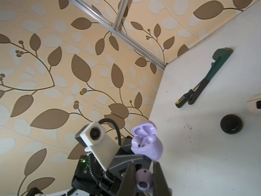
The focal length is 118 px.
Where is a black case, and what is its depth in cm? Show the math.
Location: (231, 123)
Edges: (231, 114), (231, 134)
Size in pixels = 134 − 114 = 20 px
True size ≈ 4.8 cm
Depth = focal length × true size ÷ size in pixels = 118 × 4.8 ÷ 20 = 28.3 cm
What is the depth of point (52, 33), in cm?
63.4
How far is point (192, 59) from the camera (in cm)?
60.9
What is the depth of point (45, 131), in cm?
56.3
